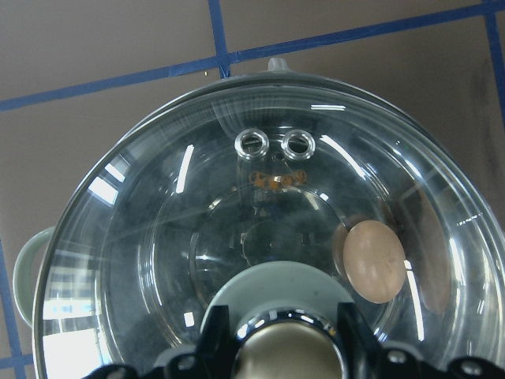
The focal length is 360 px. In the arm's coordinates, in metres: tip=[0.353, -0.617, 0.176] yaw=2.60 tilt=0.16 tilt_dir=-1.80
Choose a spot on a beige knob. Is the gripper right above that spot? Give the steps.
Beige knob: pixel (286, 350)
Spot straight below the gripper: (281, 324)
Gap right in the image ~ 0.001 m
Gap up in the image ~ 0.001 m
Image right, in the arm's axes = (cos(yaw), sin(yaw)) = (cos(2.60), sin(2.60)) = (-0.857, 0.516)
Image up, in the arm's axes = (-sin(yaw), cos(yaw)) = (-0.516, -0.857)
Move = gap right * image right + gap up * image up = 0.001 * (-0.857, 0.516) + 0.001 * (-0.516, -0.857) = (-0.001, 0.000) m
Target = tip + move = (0.353, -0.617) + (-0.001, 0.000) = (0.352, -0.617) m
Distance to move = sqrt((-0.001)**2 + 0.000**2) = 0.001 m
Lined up (within 0.02 m)? 0.001 < 0.02, so yes
